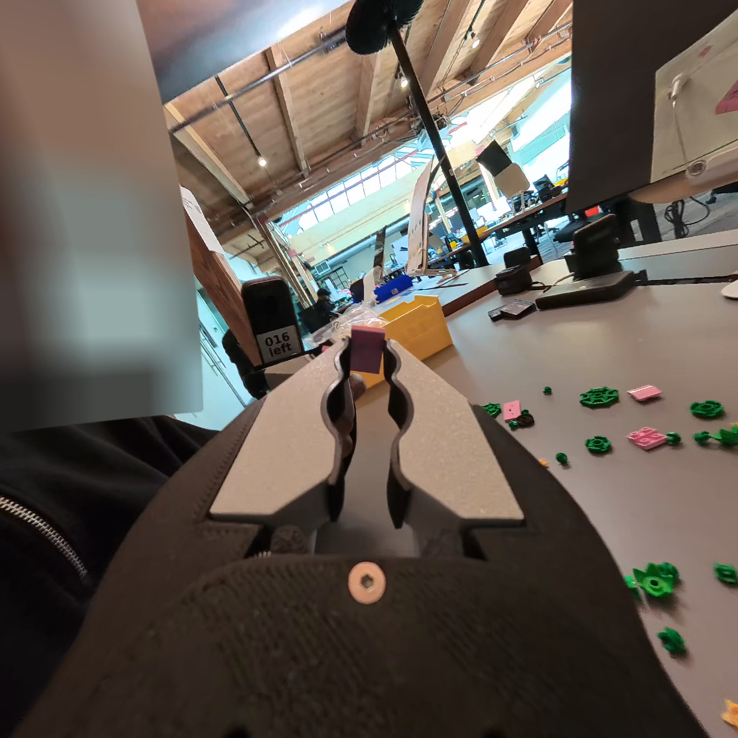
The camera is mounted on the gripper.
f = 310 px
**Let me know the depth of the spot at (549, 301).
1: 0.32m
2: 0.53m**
2

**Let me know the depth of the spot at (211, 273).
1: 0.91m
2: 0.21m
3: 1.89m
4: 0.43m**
3

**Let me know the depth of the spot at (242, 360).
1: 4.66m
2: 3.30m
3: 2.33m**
3

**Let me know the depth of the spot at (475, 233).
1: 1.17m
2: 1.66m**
2

